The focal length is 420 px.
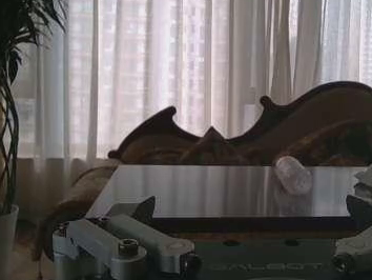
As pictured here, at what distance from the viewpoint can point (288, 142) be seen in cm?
229.1

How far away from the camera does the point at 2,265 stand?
2234 mm

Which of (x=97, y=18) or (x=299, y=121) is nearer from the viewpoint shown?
(x=299, y=121)

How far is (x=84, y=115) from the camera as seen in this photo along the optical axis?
290.1cm

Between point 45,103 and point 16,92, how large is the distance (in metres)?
0.208

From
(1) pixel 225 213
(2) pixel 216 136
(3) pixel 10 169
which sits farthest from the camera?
(3) pixel 10 169

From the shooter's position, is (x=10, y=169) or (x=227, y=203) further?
(x=10, y=169)

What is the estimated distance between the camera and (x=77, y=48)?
2.833 metres

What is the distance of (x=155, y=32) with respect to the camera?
2839 mm

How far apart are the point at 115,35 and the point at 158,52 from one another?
310mm

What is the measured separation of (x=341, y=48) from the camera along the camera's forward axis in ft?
9.602

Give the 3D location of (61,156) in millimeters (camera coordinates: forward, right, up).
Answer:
(2947, -846, -105)

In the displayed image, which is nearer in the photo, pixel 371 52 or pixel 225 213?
pixel 225 213

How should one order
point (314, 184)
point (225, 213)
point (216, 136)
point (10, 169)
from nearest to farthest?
1. point (225, 213)
2. point (314, 184)
3. point (216, 136)
4. point (10, 169)

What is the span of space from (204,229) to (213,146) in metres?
1.371

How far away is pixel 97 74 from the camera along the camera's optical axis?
2.857 meters

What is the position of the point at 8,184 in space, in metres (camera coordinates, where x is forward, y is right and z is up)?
(2.259, -0.911, -0.226)

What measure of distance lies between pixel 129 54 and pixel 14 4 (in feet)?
3.023

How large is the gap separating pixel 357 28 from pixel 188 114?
1.413m

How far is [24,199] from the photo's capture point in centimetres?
298.7

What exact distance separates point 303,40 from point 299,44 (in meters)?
0.039

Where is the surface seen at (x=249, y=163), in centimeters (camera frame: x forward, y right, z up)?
(208.1, 32.4, -11.7)

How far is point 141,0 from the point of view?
9.192 feet
